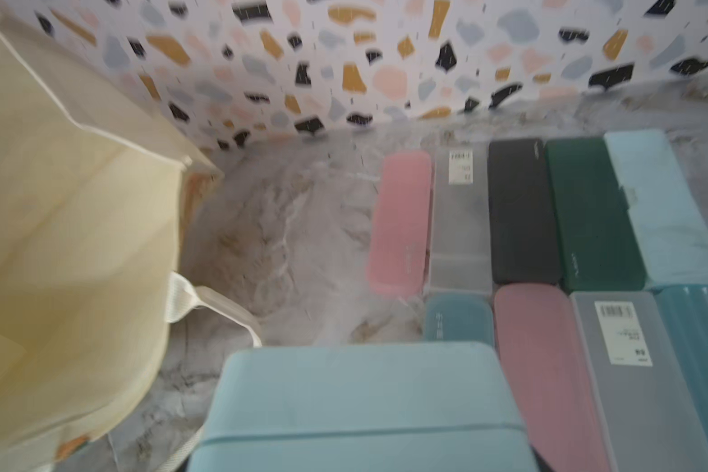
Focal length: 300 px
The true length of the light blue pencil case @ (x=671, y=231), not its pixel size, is 186 mm.
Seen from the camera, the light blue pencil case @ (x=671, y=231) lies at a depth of 321 mm.
